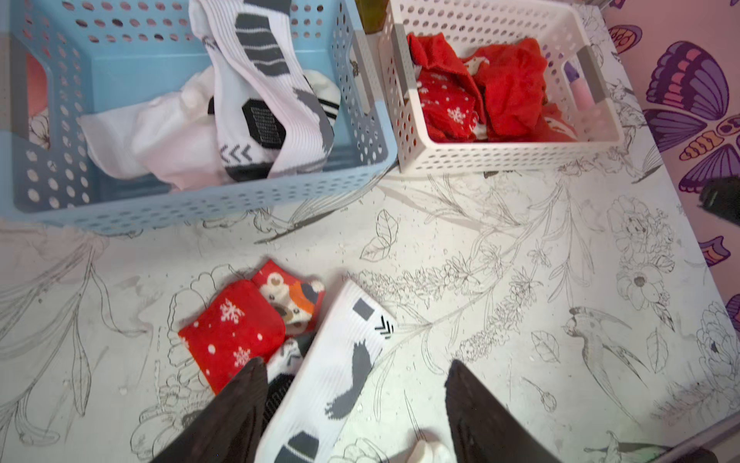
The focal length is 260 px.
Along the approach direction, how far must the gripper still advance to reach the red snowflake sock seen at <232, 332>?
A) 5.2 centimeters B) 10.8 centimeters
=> B
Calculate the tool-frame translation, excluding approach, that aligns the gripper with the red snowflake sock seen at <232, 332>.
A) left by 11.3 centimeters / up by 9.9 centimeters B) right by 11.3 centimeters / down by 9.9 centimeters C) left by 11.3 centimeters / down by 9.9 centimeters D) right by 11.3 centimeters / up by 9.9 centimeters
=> C
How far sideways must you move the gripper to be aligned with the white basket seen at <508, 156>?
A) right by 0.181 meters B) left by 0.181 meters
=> A
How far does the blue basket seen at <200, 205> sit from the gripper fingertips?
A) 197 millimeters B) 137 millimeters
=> A
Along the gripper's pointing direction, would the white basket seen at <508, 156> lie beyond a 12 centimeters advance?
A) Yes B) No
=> A
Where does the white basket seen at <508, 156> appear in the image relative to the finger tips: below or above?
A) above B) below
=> A
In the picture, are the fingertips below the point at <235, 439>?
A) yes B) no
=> B
